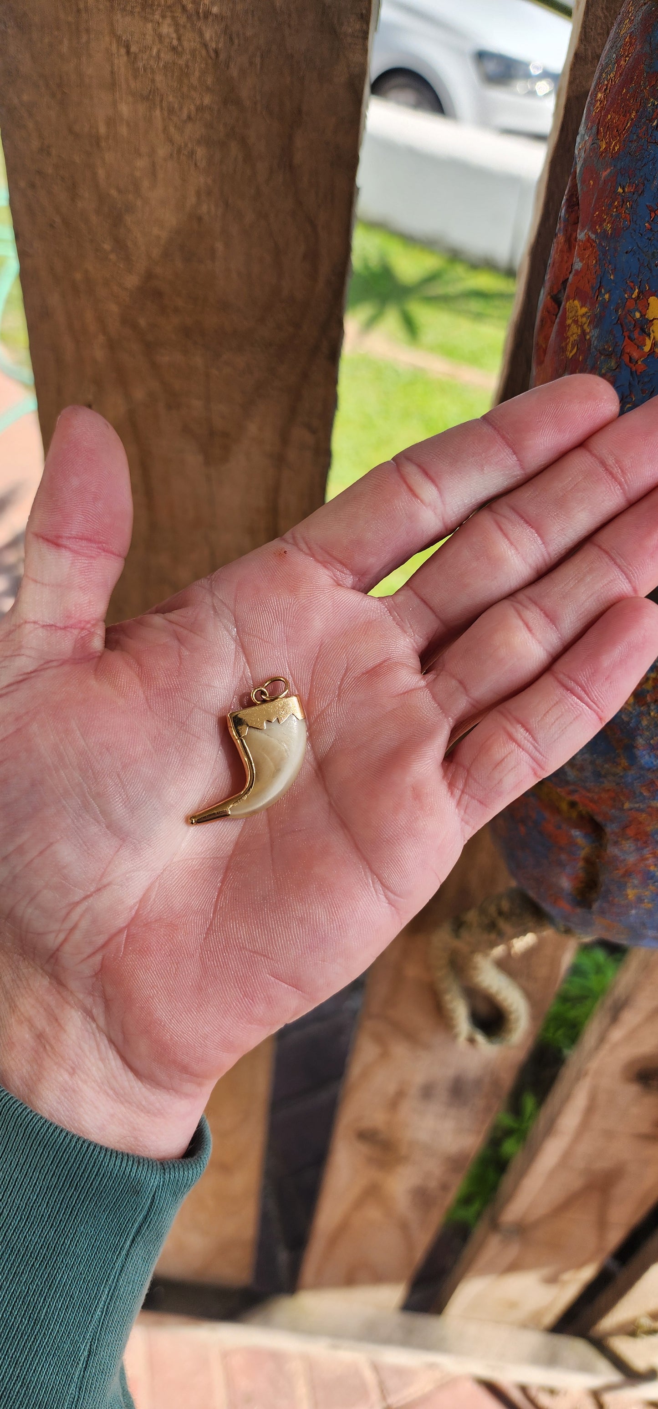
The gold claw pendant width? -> roughly 0.7 inches
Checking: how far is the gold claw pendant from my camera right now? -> roughly 10.6 inches
